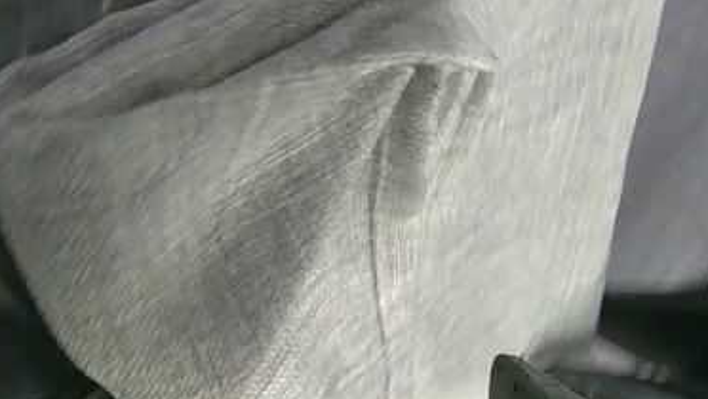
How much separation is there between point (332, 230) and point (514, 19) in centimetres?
6.0

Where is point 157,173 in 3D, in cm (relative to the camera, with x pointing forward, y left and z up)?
(12.4, 3.0, 0.4)

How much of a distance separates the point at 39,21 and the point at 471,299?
15.3 cm

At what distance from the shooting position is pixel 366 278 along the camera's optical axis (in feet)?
0.593

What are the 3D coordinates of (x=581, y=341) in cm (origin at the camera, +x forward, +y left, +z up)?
(29.3, -8.0, -5.1)

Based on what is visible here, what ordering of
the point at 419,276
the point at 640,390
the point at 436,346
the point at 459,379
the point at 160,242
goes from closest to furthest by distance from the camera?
the point at 160,242 → the point at 419,276 → the point at 436,346 → the point at 459,379 → the point at 640,390

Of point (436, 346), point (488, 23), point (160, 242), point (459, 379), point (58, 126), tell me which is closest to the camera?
point (58, 126)

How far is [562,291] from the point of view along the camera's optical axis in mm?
264

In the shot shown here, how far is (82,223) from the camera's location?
0.389 feet

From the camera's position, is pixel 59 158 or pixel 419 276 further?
pixel 419 276

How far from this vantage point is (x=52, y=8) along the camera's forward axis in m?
0.107

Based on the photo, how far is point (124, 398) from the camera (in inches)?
5.43

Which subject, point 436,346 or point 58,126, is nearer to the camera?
point 58,126

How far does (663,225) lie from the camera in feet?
1.266

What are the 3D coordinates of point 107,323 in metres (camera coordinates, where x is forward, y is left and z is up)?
(0.129, 0.040, -0.020)

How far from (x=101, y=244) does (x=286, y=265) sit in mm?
38

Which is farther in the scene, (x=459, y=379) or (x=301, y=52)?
(x=459, y=379)

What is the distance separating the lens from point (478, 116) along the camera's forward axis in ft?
0.592

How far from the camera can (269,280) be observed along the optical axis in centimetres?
14.8

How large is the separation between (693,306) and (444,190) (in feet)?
0.473

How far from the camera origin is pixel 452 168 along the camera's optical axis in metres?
0.185

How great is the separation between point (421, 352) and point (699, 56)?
6.48 inches

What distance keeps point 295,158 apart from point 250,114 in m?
0.014
